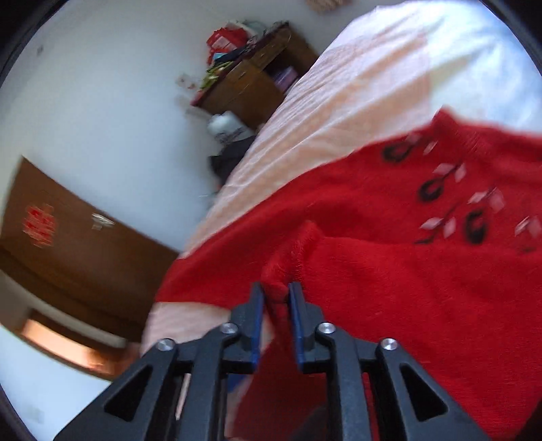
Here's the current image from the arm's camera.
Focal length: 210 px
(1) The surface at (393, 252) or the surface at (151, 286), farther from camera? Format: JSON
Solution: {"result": "surface at (151, 286)"}
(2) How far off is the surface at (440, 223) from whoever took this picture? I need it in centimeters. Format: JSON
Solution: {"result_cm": 10.2}
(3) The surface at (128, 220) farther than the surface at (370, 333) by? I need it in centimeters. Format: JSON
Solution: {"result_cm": 131.6}
